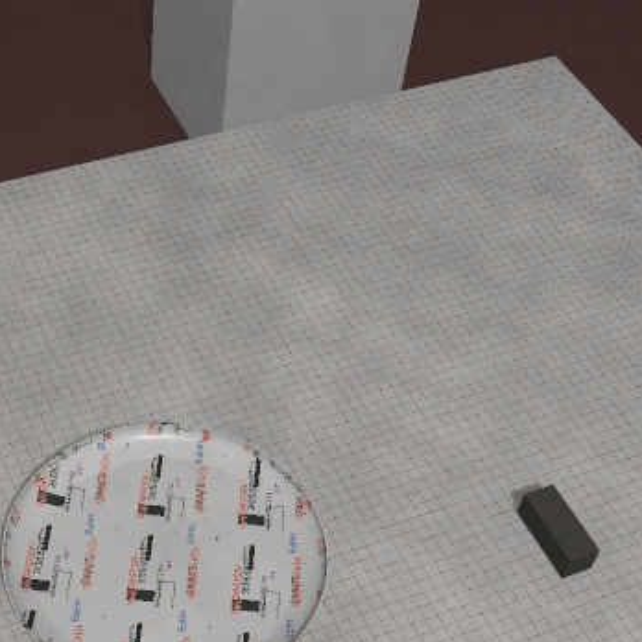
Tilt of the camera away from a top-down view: 45 deg
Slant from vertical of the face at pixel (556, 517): 89 deg
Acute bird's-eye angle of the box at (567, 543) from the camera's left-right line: 64 deg
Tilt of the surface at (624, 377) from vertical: 90 deg
